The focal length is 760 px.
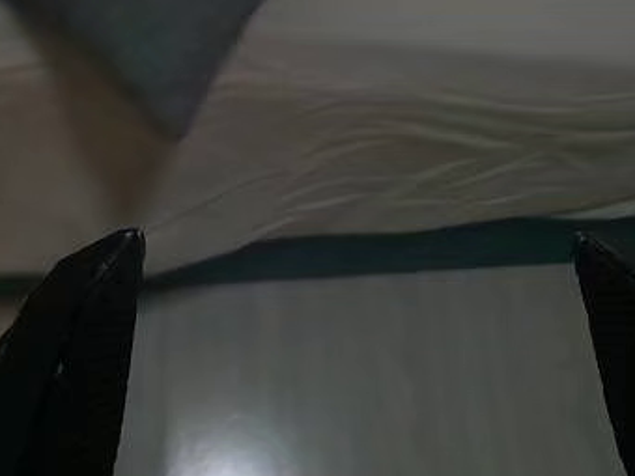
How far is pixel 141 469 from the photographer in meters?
0.762

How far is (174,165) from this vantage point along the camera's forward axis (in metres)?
0.495

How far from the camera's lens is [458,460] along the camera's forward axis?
2.774 ft

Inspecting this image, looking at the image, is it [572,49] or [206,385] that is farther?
[206,385]

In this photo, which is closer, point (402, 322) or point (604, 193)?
point (604, 193)

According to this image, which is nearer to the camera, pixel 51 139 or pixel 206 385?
pixel 51 139

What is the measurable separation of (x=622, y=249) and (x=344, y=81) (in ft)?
1.198

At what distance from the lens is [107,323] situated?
9.4cm

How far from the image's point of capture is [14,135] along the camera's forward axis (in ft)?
1.495

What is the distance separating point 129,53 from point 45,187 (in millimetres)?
220

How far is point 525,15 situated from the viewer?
0.490 meters

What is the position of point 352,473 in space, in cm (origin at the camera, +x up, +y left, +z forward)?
(-23.8, -3.4, 80.9)

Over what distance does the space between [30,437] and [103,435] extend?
21 millimetres

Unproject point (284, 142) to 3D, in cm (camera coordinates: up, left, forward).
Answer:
(6.4, 2.2, 49.4)

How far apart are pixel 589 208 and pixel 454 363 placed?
0.970 feet

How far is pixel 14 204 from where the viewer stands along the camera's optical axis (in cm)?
51.4

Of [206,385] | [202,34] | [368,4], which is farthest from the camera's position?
[206,385]

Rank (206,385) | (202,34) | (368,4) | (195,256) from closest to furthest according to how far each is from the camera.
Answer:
(202,34) < (368,4) < (195,256) < (206,385)

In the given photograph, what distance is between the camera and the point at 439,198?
59.1 centimetres

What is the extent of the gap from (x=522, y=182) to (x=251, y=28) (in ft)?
0.876

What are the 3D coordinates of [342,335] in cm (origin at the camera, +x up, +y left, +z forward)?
(-10.5, -2.7, 85.7)

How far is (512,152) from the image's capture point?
1.801 ft
